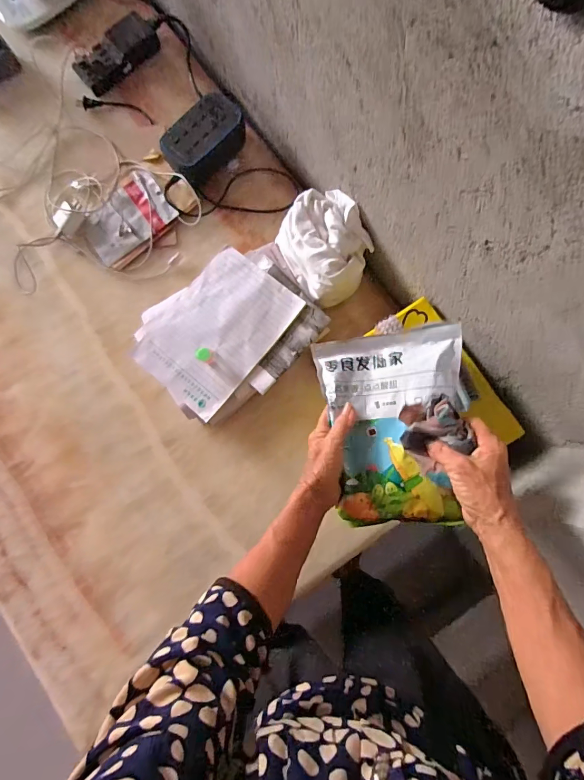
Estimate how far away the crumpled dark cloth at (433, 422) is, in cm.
41.9
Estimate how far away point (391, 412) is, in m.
0.445
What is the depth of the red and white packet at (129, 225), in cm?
75.4
